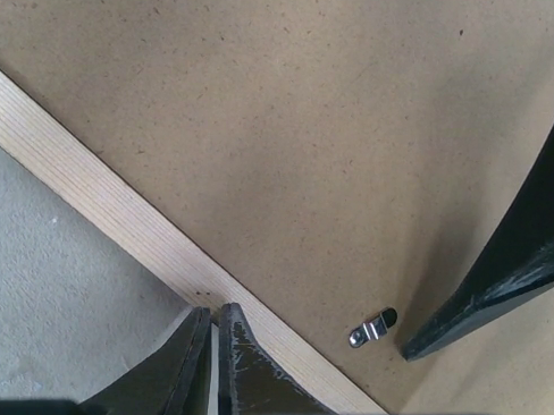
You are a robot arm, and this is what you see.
What's the distance from my viewpoint to the spot at [343, 57]? Give it in millimetres. A rough figure will do. Spell it out.
Answer:
one hundred seventy-five millimetres
camera to the spot at [295, 311] longer than camera to the spot at [81, 331]?
Answer:
yes
Of the two, the spot at [51, 299] and the spot at [364, 117], which is closest to the camera?
Answer:
the spot at [51, 299]
What depth would a depth sensor at the camera report for the spot at [186, 48]? Give it in millimetres. A rough figure will do. Spell it out.
Answer:
one hundred fifty millimetres
Estimate how far from the lens the spot at [11, 220] is. Give it in millimetres. A rough figure will do. Spell it out.
Answer:
one hundred thirty-eight millimetres
